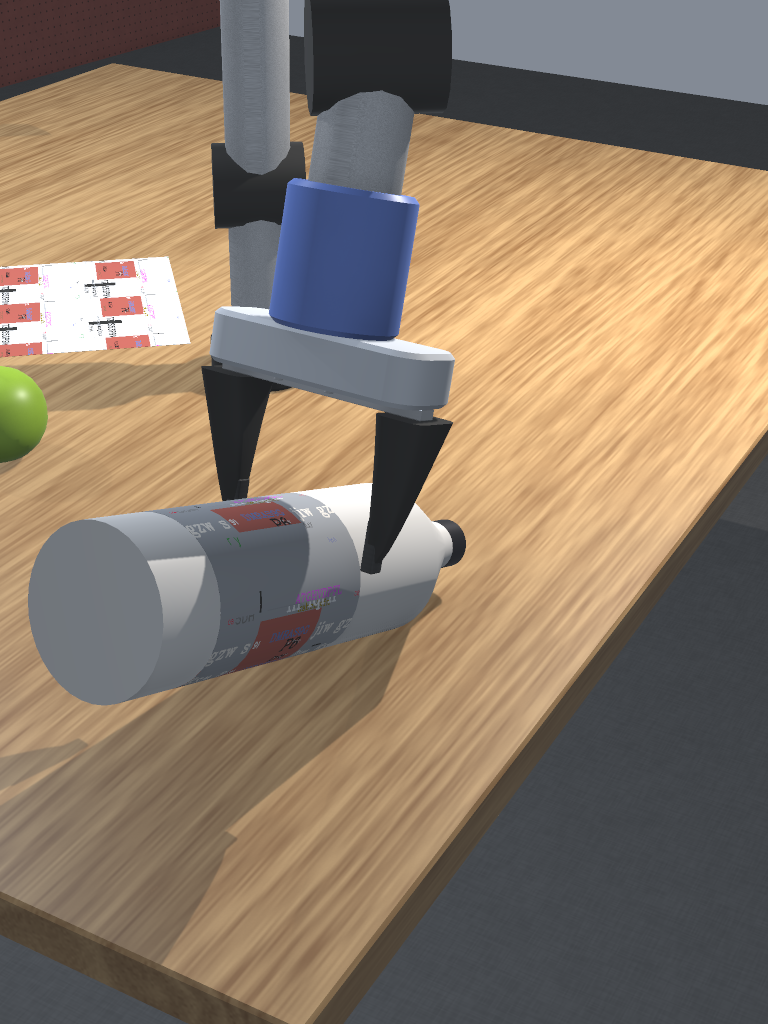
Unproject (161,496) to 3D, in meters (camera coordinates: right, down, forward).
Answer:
(-0.155, -0.011, 1.087)

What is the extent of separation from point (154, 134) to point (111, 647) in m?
1.240

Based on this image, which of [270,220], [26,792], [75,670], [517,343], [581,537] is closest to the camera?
[75,670]

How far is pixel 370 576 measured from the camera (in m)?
0.839

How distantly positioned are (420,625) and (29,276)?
26.37 inches

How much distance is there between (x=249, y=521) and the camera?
0.782 m

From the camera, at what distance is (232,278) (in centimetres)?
121.6

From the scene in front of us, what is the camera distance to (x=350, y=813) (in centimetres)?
80.1

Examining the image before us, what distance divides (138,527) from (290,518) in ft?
0.344

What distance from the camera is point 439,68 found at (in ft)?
2.539

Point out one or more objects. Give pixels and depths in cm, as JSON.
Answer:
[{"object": "bottle", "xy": [222, 588], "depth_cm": 73.9}]

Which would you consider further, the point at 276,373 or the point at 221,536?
the point at 276,373

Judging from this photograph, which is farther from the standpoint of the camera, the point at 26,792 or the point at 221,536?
the point at 26,792

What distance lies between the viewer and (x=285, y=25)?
1107mm

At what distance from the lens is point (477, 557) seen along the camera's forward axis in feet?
3.351

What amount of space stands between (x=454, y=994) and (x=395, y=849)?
1.082 meters

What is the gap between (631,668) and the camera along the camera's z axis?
2348mm

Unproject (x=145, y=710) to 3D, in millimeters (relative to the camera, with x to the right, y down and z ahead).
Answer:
(-134, 112, 874)
